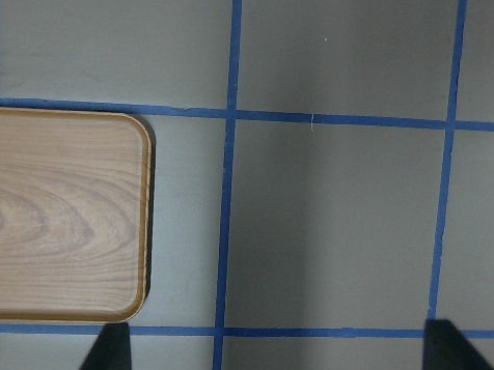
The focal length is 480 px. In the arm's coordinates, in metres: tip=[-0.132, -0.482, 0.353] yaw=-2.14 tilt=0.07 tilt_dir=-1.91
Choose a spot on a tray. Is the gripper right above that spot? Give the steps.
Tray: at (27, 202)
Spot straight below the gripper: (224, 184)
Error right in the image ~ -0.206 m
Error up in the image ~ -0.014 m
Image right, in the arm's axes = (cos(yaw), sin(yaw)) = (cos(-2.14), sin(-2.14)) = (-0.539, -0.842)
Image up, in the arm's axes = (-sin(yaw), cos(yaw)) = (0.842, -0.539)
Move = error right * image right + error up * image up = -0.206 * (-0.539, -0.842) + (-0.014) * (0.842, -0.539) = (0.099, 0.181) m
New position = tip + move = (-0.132, -0.482) + (0.099, 0.181) = (-0.033, -0.301) m
Distance to move = sqrt(0.099**2 + 0.181**2) = 0.206 m
Lined up (within 0.02 m)? 0.206 >= 0.02, so no
